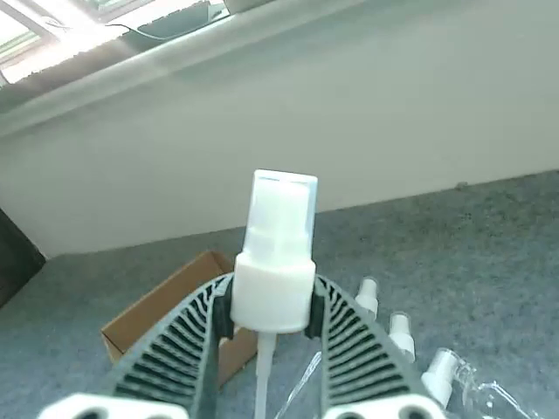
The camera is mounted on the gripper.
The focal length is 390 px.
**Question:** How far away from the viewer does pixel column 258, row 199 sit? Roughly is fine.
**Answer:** ~11 centimetres.

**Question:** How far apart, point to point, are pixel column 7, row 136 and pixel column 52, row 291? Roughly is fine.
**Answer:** ~25 centimetres.

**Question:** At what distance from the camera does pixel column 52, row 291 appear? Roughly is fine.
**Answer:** ~65 centimetres.

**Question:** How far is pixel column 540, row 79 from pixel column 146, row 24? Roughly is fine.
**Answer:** ~41 centimetres.

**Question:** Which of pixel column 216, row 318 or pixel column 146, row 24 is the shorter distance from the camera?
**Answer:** Pixel column 216, row 318.

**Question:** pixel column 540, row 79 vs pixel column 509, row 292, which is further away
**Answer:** Pixel column 540, row 79.

